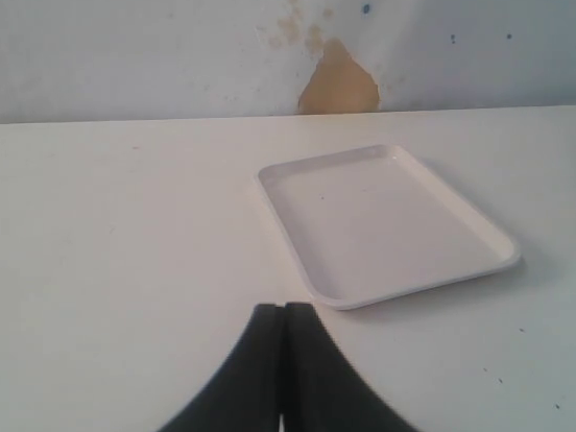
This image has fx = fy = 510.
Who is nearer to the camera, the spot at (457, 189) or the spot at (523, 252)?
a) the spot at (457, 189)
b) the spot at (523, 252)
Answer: b
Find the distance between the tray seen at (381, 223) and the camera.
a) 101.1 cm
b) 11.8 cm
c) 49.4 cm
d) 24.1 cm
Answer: c
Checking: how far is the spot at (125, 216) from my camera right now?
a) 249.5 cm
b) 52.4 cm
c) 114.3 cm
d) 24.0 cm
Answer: b
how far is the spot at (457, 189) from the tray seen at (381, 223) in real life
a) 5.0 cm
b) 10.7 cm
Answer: b
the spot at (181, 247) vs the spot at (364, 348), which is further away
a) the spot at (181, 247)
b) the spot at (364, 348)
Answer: a
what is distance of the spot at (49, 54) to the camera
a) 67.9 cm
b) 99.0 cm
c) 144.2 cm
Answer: a
